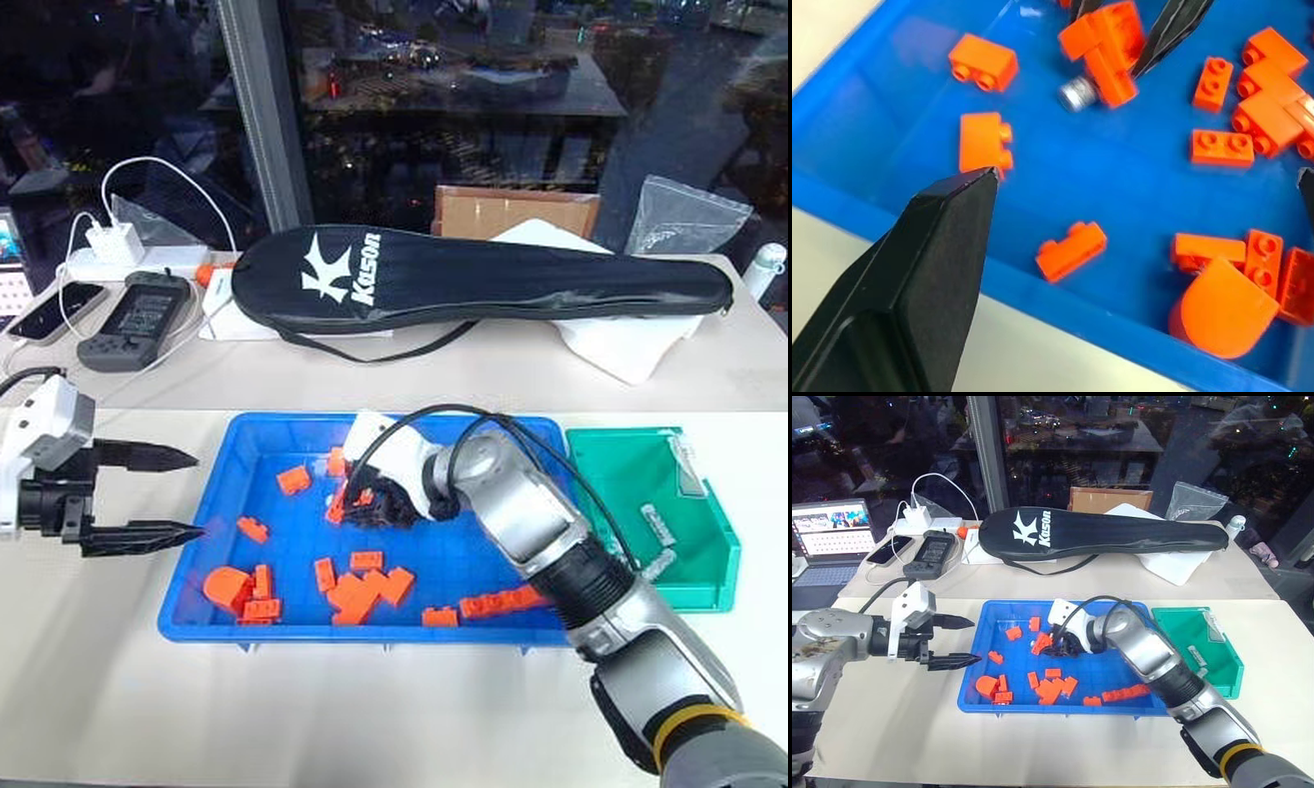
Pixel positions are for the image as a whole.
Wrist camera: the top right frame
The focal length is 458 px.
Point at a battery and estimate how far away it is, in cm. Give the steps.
Pixel: (1075, 93)
Edge pixels: (1061, 104), (1093, 85)
Size in pixels = sqrt((1093 - 1061)^2 + (104 - 85)^2) = 37 px
Real size ≈ 1.9 cm
Distance = focal length * real size / size in pixels = 458 * 1.9 / 37 = 23.5 cm
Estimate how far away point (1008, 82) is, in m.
0.237
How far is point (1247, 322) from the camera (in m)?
0.160
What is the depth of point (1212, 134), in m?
0.217
